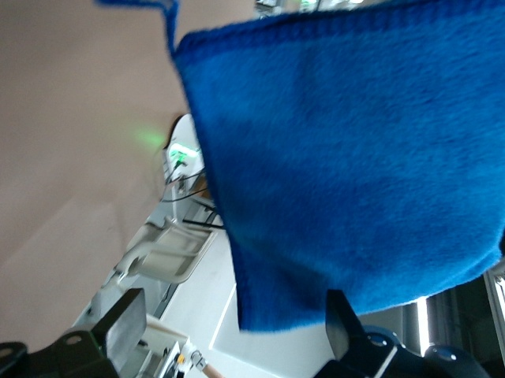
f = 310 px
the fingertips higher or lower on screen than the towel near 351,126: lower
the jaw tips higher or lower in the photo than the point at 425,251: lower
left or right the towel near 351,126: right
